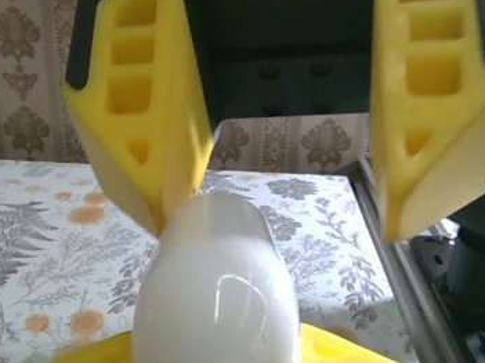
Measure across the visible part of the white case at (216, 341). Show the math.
Actual span: about 2.0 cm
Endpoints: (131, 341), (300, 341)
Span in the image = 300 - 131 = 169 px
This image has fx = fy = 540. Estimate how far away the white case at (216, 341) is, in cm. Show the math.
Depth = focal length * actual span / span in the image = 540 * 2.0 / 169 = 6.4 cm
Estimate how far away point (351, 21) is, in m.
0.16
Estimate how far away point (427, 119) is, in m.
0.10
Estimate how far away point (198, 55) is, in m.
0.15
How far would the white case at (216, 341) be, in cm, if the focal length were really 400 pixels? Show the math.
Depth = focal length * actual span / span in the image = 400 * 2.0 / 169 = 4.7 cm
